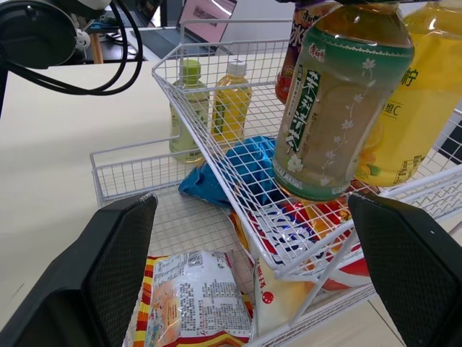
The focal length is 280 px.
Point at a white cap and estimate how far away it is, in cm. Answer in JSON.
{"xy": [236, 68], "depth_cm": 39.4}
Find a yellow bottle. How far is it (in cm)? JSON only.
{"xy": [232, 103], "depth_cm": 40.6}
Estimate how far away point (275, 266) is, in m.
0.14
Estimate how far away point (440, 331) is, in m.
0.06
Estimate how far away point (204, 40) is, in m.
1.14
